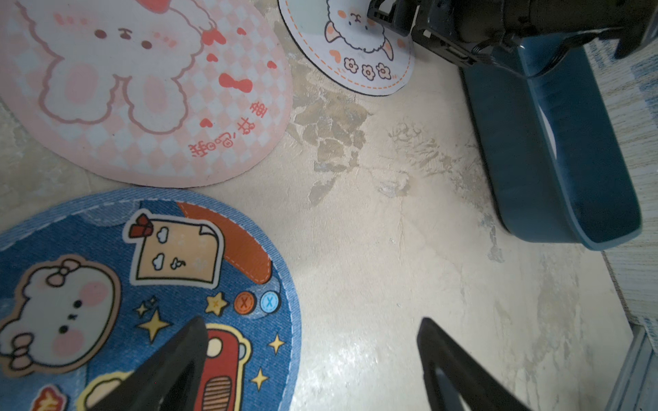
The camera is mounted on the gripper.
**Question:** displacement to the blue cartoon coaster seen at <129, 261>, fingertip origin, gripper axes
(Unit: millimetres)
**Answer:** left: 106 mm; up: 1 mm; forward: 38 mm

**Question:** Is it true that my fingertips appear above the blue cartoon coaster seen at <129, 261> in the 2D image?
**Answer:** no

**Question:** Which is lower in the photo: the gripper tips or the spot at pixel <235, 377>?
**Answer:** the spot at pixel <235, 377>

